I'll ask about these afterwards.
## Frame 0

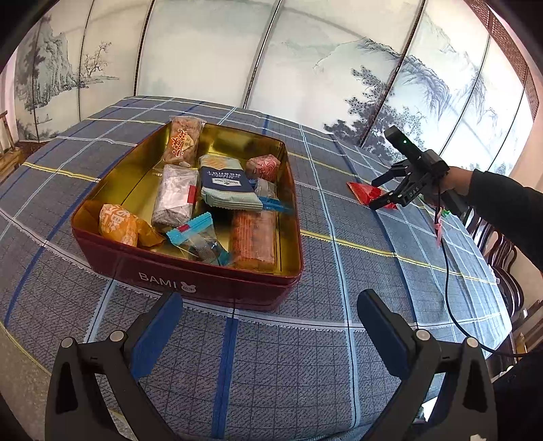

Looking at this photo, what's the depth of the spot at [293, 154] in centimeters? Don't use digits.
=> Forty centimetres
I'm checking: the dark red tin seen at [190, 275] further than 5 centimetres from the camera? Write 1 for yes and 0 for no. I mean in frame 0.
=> 1
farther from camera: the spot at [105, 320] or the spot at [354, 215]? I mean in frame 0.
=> The spot at [354, 215]
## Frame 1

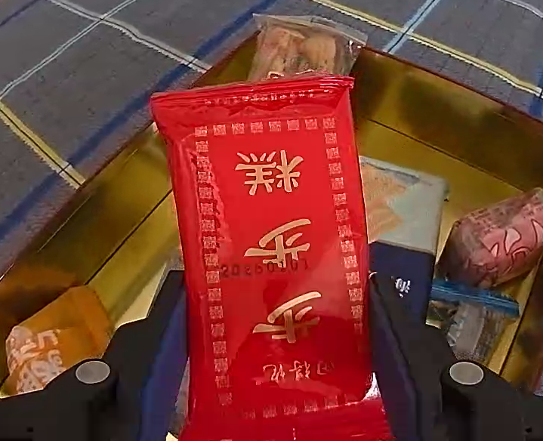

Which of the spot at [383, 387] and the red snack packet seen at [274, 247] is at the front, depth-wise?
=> The spot at [383, 387]
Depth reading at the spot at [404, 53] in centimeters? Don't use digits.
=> Twenty-nine centimetres
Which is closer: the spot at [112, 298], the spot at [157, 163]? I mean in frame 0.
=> The spot at [112, 298]
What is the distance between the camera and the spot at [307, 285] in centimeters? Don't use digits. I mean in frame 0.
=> Nineteen centimetres
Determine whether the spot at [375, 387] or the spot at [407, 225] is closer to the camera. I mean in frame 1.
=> The spot at [375, 387]
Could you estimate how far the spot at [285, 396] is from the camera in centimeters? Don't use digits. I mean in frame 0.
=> Eleven centimetres
